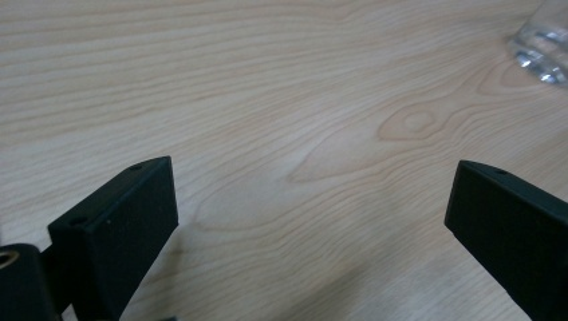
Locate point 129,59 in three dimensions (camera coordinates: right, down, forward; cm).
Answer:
(-7.8, -5.1, 14.5)

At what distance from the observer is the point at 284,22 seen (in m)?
0.19

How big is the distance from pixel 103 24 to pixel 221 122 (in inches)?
3.50

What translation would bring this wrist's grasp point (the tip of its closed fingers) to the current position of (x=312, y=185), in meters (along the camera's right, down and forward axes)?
(0.003, 0.003, 0.015)

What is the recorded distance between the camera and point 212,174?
0.397 ft

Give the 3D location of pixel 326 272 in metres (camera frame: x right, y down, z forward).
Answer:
(0.016, 0.042, 0.109)

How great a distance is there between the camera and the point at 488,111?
184 mm

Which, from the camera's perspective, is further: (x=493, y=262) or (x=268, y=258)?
(x=268, y=258)

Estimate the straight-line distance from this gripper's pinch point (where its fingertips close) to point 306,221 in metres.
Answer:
0.02

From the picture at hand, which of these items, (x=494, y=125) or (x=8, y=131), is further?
(x=494, y=125)

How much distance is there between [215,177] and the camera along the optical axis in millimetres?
121

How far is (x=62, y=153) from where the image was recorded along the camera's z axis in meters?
0.11

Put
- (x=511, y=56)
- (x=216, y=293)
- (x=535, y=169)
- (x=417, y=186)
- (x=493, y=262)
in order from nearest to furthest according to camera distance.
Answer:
(x=493, y=262) → (x=216, y=293) → (x=417, y=186) → (x=535, y=169) → (x=511, y=56)

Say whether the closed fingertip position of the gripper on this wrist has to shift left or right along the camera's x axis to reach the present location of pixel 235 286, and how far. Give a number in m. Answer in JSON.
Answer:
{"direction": "left", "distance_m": 0.027}

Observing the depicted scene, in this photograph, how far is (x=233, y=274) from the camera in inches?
4.02

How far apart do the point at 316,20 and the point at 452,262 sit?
167 millimetres

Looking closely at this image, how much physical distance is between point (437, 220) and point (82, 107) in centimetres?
16.5

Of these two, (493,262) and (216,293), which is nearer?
(493,262)

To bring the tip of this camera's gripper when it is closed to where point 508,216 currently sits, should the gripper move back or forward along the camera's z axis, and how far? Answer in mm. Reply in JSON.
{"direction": "back", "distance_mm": 42}

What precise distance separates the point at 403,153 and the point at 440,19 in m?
0.16

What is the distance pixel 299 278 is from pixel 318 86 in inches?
4.09

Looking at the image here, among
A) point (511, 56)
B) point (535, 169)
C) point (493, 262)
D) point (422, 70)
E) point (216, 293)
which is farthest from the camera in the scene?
point (511, 56)

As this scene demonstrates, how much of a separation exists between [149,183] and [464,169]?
90 millimetres

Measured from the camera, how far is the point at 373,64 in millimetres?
185

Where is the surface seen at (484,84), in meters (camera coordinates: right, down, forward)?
(0.139, -0.053, 0.200)

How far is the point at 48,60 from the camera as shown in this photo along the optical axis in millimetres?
134

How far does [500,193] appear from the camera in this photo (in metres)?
0.07
